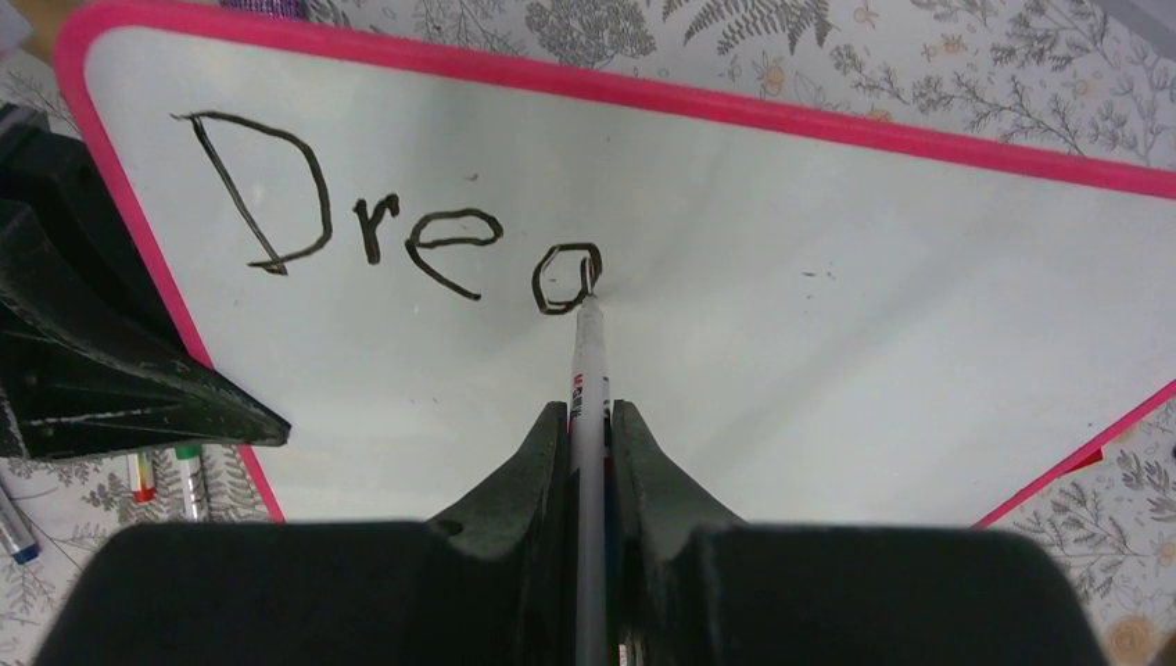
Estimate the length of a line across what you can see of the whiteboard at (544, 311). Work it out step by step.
True size ~ 34.0 cm
Endpoints: (139, 245), (1133, 409)
Size in pixels = sqrt((1133 - 139)**2 + (409 - 245)**2) = 1007 px
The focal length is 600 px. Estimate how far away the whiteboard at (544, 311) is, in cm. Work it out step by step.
Depth = focal length * true size / size in pixels = 600 * 34.0 / 1007 = 20.3 cm
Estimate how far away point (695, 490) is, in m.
0.090
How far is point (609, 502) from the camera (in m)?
0.109
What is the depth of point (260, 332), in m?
0.200
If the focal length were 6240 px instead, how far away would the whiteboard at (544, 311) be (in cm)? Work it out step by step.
Depth = focal length * true size / size in pixels = 6240 * 34.0 / 1007 = 210.7 cm
